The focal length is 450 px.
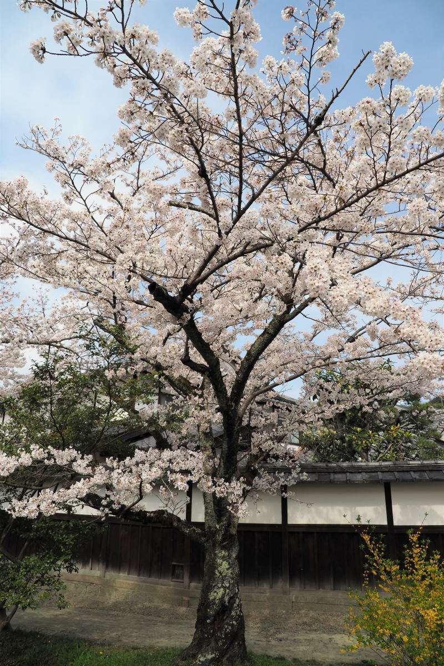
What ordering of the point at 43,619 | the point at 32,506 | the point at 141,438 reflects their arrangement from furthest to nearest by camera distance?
the point at 141,438, the point at 43,619, the point at 32,506

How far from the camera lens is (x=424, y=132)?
604 centimetres

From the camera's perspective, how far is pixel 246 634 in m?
9.32

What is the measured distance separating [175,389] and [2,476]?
13.1 ft

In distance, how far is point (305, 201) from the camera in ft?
23.1

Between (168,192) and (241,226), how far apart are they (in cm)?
166

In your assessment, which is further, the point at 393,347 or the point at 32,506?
the point at 393,347

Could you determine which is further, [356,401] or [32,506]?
[356,401]

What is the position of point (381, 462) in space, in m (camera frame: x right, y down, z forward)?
(3.74, 3.02, 10.48)

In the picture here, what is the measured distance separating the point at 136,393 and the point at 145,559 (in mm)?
5485

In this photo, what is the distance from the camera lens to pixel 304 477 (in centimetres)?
1036

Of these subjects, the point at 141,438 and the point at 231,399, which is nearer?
the point at 231,399

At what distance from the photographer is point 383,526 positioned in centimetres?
1015

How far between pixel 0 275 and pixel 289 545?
11.7 m

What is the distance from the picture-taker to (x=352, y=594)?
735 centimetres

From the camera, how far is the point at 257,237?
23.6 feet

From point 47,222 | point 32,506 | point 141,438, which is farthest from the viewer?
point 141,438

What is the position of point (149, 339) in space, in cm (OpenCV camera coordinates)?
(-169, 15, 1041)

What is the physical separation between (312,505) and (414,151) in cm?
798

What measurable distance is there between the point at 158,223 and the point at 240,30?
4666mm

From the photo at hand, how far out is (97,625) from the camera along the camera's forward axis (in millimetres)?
9797

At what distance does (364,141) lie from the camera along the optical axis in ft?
20.6

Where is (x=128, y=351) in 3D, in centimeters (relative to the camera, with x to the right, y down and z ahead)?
(-182, 35, 869)
